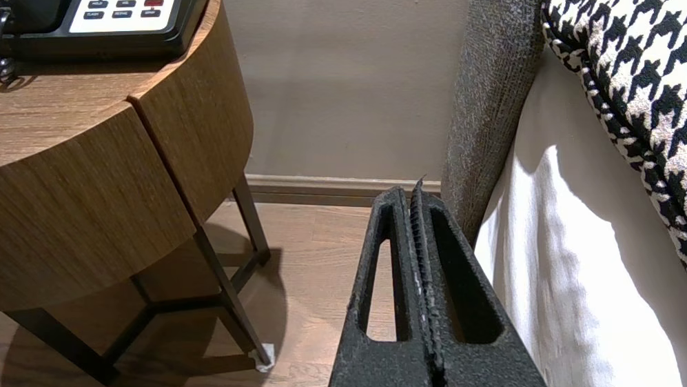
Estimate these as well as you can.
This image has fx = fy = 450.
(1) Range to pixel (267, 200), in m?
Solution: 1.054 m.
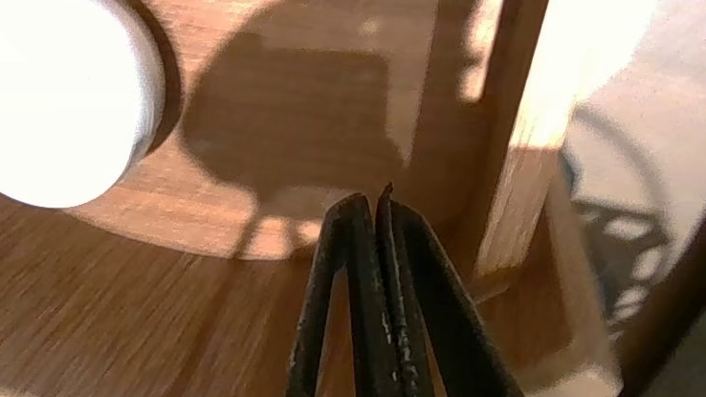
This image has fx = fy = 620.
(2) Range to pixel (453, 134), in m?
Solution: 0.240 m.
